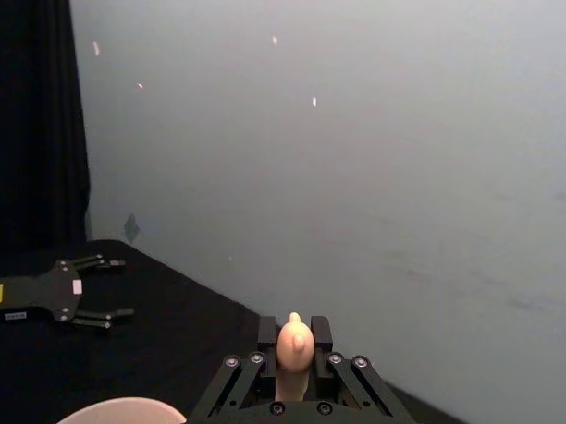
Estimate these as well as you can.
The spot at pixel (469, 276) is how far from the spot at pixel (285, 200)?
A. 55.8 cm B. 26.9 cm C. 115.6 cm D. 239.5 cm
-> B
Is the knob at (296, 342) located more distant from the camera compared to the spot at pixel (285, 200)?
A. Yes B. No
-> B
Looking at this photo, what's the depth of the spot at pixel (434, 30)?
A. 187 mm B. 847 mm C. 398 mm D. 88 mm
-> C
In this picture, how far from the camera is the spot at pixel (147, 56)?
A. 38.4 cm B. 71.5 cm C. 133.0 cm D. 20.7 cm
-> B
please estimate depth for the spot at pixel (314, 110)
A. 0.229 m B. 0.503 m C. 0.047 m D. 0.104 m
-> B
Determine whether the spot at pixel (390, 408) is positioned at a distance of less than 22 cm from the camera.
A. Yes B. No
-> A
